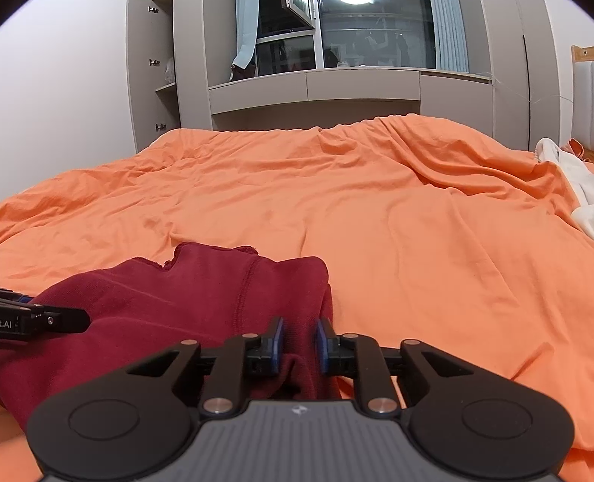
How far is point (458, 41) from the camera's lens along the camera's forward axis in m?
1.399

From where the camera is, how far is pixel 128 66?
1484 mm

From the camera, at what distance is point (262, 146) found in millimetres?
919

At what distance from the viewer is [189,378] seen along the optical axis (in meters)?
0.068

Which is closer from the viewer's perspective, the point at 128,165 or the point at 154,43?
the point at 128,165

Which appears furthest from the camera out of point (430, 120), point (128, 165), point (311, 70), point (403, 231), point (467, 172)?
point (311, 70)

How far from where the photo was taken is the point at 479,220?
34.1 centimetres

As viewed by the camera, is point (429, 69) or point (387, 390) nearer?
point (387, 390)

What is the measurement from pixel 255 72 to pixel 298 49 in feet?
1.687

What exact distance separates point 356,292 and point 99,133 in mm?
1968

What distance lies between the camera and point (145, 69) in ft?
5.385

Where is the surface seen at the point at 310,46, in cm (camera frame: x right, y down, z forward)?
(10.6, -170.0, 201.2)

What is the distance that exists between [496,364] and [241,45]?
237.2 centimetres

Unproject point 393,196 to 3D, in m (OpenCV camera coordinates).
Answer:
(0.179, -0.084, 0.494)

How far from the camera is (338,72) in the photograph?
1.428 m

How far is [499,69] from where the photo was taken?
109.7 centimetres

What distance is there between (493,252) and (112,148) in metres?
2.096

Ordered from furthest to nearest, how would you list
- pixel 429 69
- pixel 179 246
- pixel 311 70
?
pixel 311 70 > pixel 429 69 > pixel 179 246

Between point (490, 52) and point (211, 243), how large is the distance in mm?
1842

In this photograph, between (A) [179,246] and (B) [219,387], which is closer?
(B) [219,387]

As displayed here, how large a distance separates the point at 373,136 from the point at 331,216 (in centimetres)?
41.4

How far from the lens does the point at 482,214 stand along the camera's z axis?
359mm

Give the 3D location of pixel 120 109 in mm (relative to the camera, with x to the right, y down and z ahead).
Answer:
(-1259, -960, 1541)
